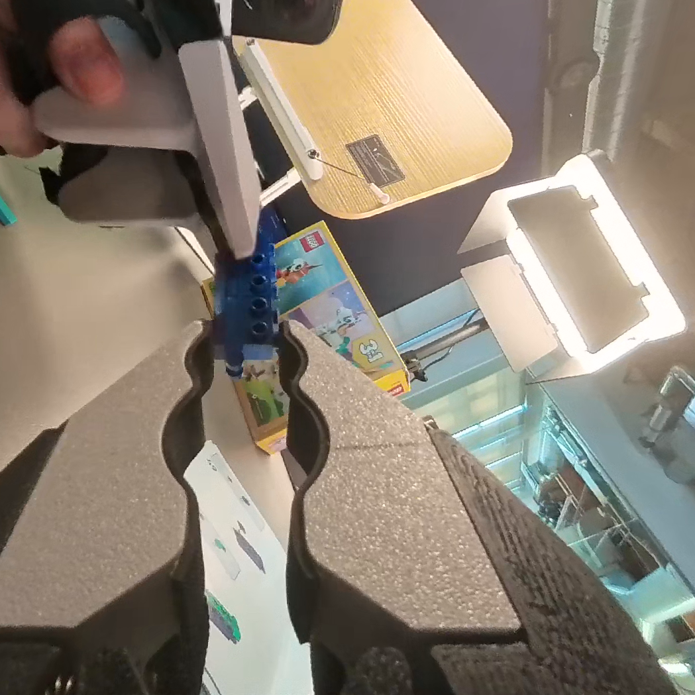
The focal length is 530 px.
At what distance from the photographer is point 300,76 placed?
2.161 ft

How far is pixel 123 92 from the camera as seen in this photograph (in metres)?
0.153

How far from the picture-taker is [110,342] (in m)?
0.256

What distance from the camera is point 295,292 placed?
51.2 centimetres

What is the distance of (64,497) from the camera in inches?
2.89

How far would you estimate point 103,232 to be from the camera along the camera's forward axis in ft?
1.070

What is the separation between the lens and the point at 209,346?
0.120m

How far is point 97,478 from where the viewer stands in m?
0.078

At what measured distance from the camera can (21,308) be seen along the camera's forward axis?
18.9 cm
